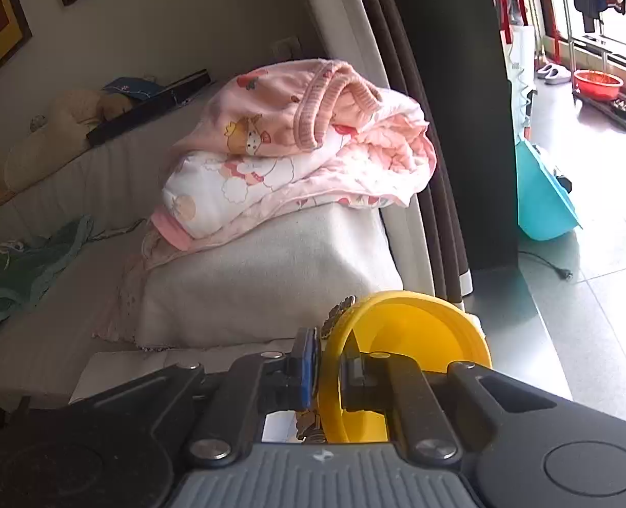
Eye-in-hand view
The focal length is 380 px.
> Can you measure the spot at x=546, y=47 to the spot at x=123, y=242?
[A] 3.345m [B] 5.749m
[A] 3.345m
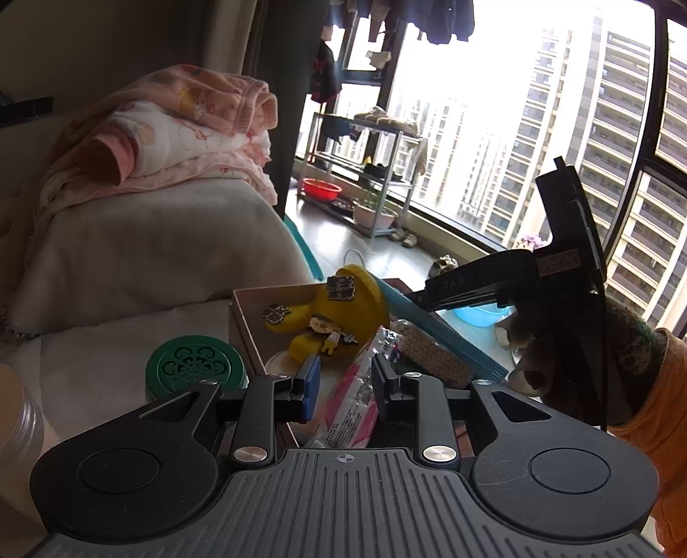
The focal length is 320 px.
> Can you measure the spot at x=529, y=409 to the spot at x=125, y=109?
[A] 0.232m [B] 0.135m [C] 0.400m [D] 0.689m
[C] 0.400m
